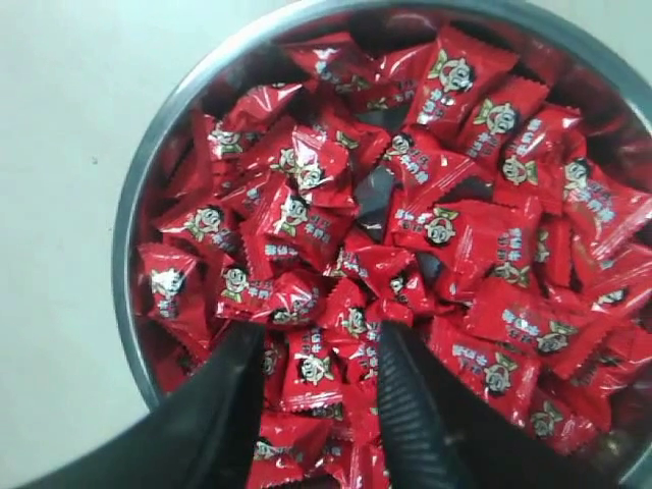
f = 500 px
gripper-frame offset to the bowl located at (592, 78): 3.6 in to the right; 2.3 in up; 2.9 in forward
